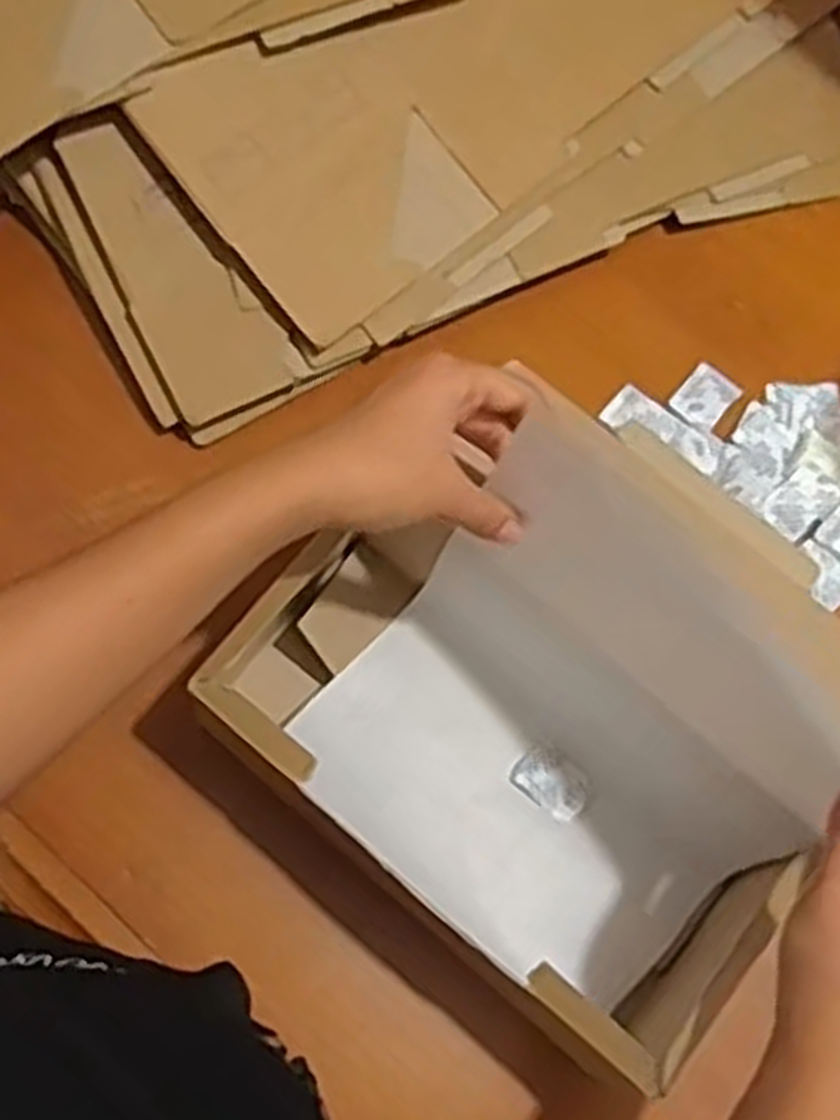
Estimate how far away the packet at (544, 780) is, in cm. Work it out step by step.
Edges: (519, 757), (583, 811)
True size ≈ 4.4 cm
Size in the image = √((583 - 519)² + (811 - 757)²) = 84 px
Focal length ≈ 1120 px
Depth = focal length · true size / size in the image = 1120 · 4.4 / 84 = 58.7 cm
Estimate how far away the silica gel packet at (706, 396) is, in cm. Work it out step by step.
Edges: (726, 376), (687, 423)
True size ≈ 3.5 cm
Size in the image = √((726 - 687)² + (423 - 376)²) = 61 px
Depth = focal length · true size / size in the image = 1120 · 3.5 / 61 = 64.3 cm
